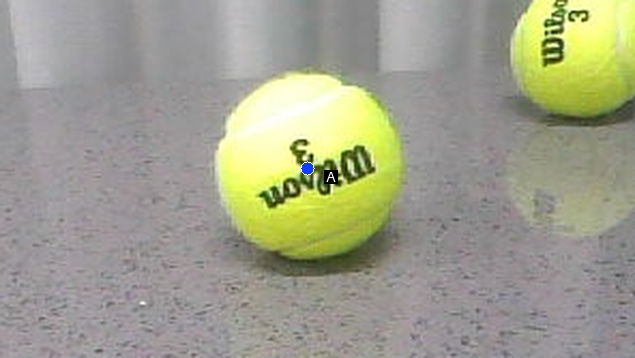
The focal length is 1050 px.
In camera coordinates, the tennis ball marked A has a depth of 14.1 inches.
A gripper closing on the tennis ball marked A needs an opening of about 2.6 inches.
